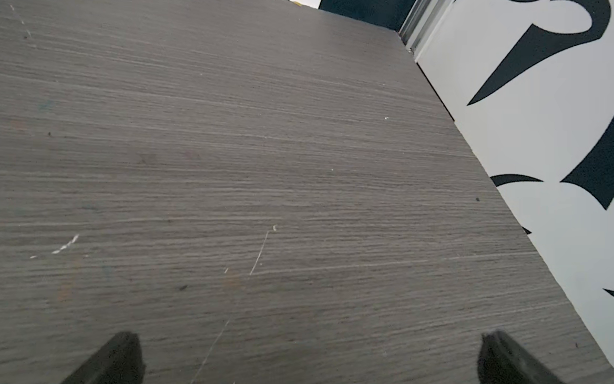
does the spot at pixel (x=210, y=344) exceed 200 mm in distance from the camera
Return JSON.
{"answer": false}

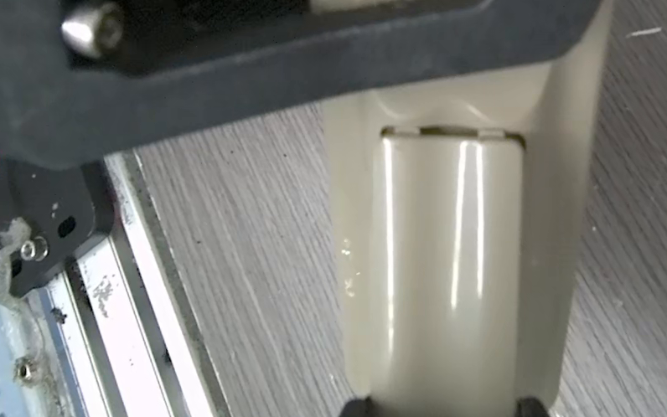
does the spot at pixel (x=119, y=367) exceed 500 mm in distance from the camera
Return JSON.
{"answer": false}

